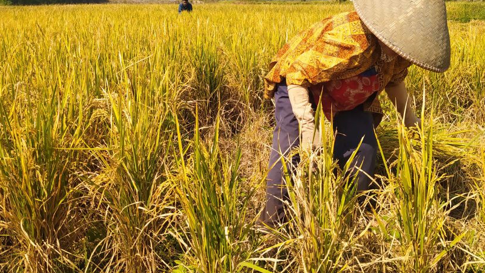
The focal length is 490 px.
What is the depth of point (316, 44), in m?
1.942
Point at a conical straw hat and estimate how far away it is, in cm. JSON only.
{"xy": [408, 21], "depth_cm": 175.3}
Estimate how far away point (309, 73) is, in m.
1.907
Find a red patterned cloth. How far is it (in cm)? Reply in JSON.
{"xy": [346, 92], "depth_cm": 202.9}
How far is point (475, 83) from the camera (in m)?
3.177
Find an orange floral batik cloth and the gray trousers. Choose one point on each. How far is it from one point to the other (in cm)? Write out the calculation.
Orange floral batik cloth: at (336, 63), depth ≈ 187.4 cm
Gray trousers: at (342, 151), depth ≈ 212.3 cm
Difference in the image plane ≈ 36.3 cm
Depth difference = 212.3 - 187.4 = 24.9 cm
Total distance = √(difference in the image plane² + depth difference²) = √(36.3² + 24.9²) = 44.0 cm
